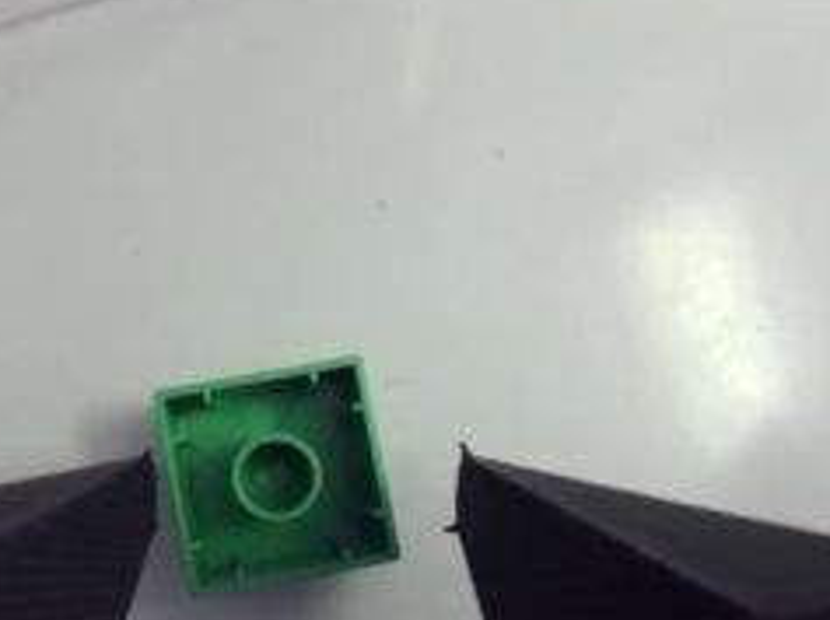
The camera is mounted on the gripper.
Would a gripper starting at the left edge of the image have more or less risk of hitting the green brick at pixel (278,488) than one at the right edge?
more
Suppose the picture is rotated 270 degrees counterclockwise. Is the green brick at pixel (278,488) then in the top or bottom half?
top
